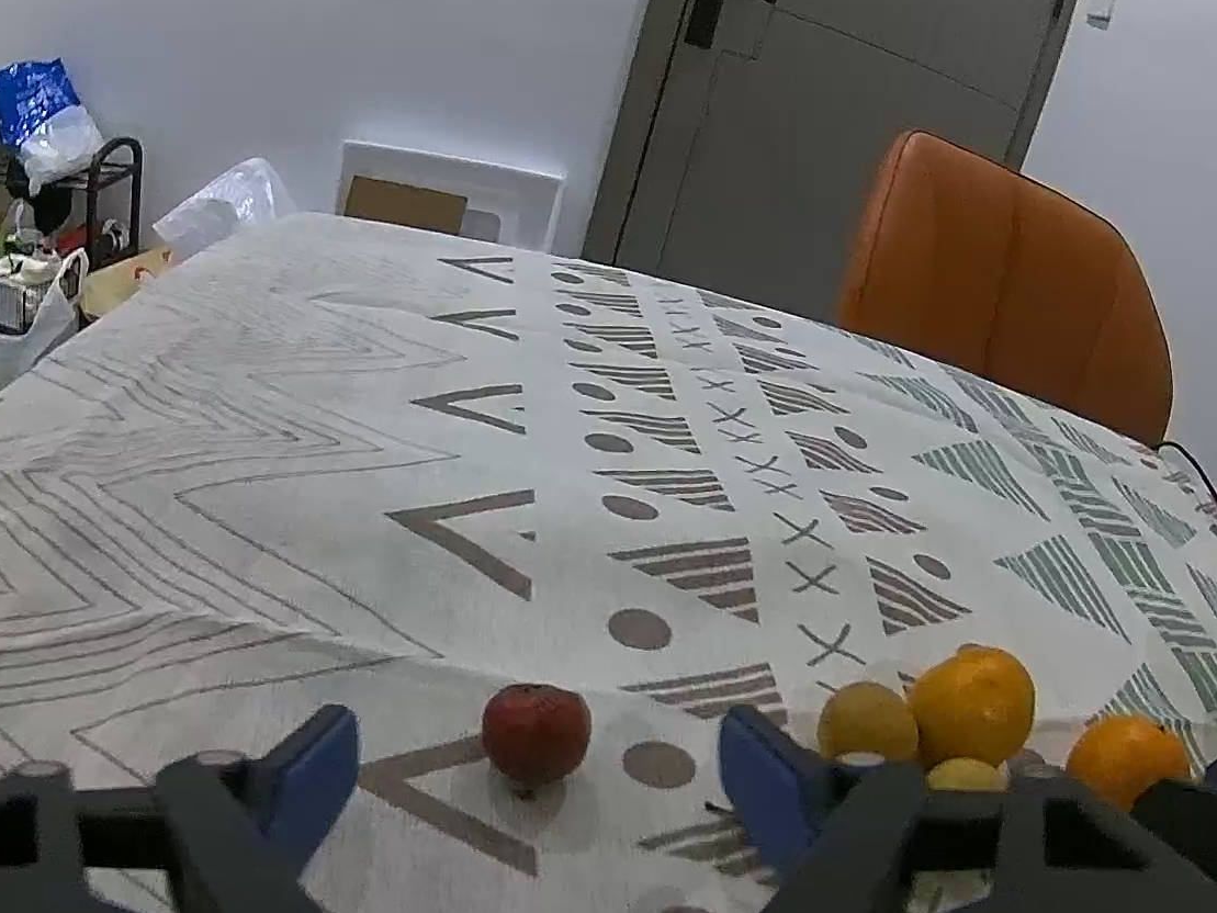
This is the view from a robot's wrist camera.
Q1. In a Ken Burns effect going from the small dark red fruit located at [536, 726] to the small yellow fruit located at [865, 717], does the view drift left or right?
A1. right

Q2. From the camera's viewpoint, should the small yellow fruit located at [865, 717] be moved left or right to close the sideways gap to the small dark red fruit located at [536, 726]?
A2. left

